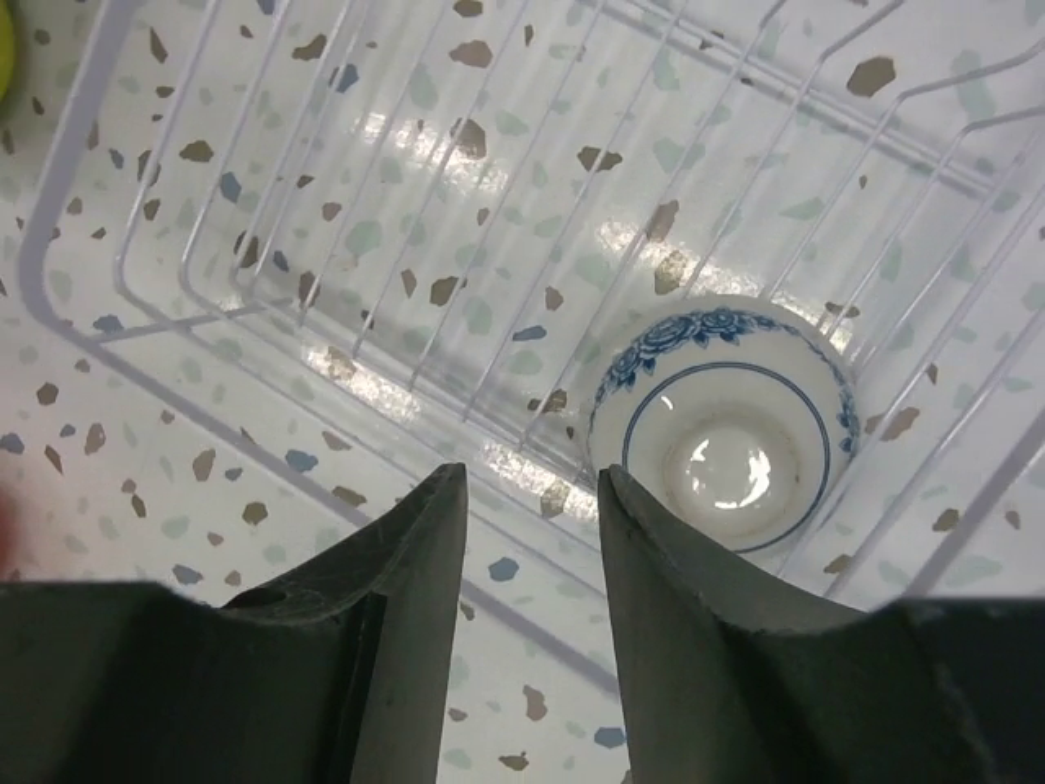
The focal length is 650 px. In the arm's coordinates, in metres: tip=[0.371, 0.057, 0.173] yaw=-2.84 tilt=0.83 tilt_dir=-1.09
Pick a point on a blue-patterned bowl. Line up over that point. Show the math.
Blue-patterned bowl: at (724, 404)
Going straight down, the gripper lands at: (585, 427)
Offset right in the picture ≈ 0.052 m
Offset up in the picture ≈ 0.013 m
Picture right, in the arm's axes = (cos(yaw), sin(yaw)) = (cos(-2.84), sin(-2.84)) = (-0.955, -0.297)
Picture up, in the arm's axes = (-sin(yaw), cos(yaw)) = (0.297, -0.955)
Move = offset right · picture right + offset up · picture up = 0.052 · (-0.955, -0.297) + 0.013 · (0.297, -0.955) = (-0.046, -0.028) m
Goal = tip + move = (0.371, 0.057) + (-0.046, -0.028) = (0.325, 0.029) m
Length of the move = √((-0.046)² + (-0.028)²) = 0.054 m
Lined up already (within 0.02 m)? 0.054 ≥ 0.02, so no
